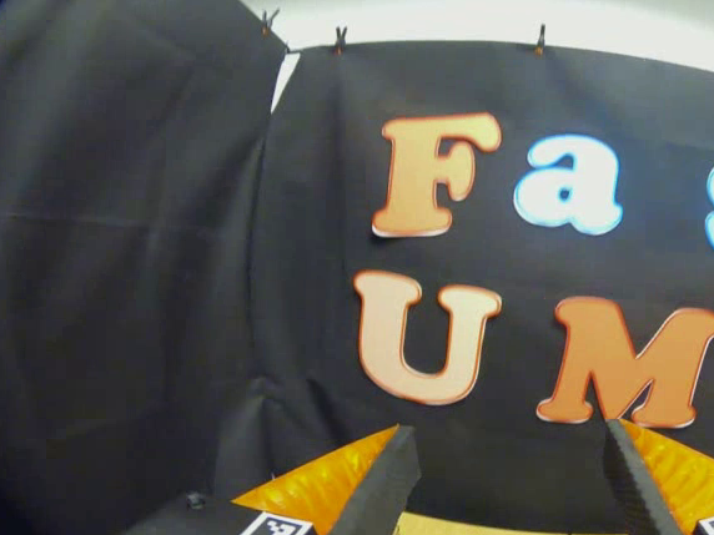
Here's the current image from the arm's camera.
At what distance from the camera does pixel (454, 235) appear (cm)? About 70.1 cm from the camera.
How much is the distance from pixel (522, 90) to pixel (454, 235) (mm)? My estimate is 350 mm.
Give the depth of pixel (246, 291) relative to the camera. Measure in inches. Its depth is about 33.4 in.
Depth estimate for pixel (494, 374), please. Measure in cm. Roughly 68.0 cm from the viewpoint.
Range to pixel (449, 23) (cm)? It's 78.0 cm away.
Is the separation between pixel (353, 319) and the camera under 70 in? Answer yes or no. Yes.
